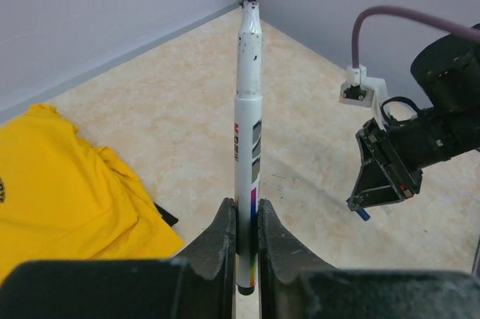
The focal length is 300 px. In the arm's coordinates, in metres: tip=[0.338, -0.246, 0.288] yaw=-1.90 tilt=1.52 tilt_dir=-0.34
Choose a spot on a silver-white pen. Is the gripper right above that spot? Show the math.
Silver-white pen: pixel (248, 120)
Where the gripper would land: (248, 207)
Offset right in the image ≈ -0.008 m
Offset up in the image ≈ 0.002 m
Image right, in the arm's axes = (cos(yaw), sin(yaw)) = (cos(-1.90), sin(-1.90)) = (-0.323, -0.946)
Image up, in the arm's axes = (-sin(yaw), cos(yaw)) = (0.946, -0.323)
Move = offset right · image right + offset up · image up = -0.008 · (-0.323, -0.946) + 0.002 · (0.946, -0.323) = (0.004, 0.007) m
Target = tip + move = (0.338, -0.246) + (0.004, 0.007) = (0.342, -0.239) m
Length of the move = √(0.004² + 0.007²) = 0.008 m
Lined up (within 0.02 m)? 0.008 < 0.02, so yes
